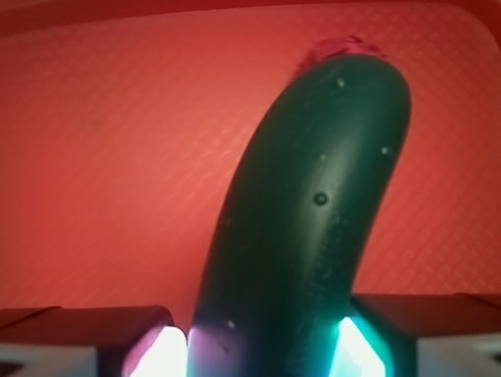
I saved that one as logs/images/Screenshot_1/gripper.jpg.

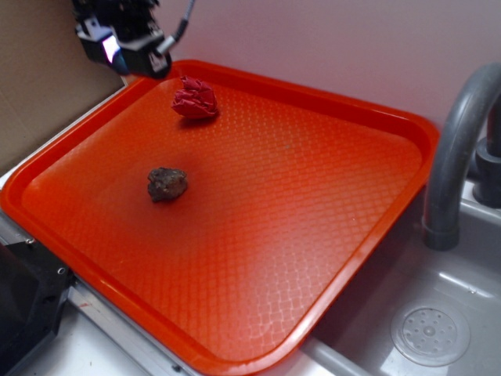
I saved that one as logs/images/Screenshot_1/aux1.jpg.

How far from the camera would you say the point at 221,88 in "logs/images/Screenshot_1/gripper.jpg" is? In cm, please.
19.1 cm
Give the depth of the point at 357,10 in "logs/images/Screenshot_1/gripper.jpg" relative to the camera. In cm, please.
19.4 cm
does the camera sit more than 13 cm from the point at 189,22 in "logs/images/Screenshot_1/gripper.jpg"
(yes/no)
Yes
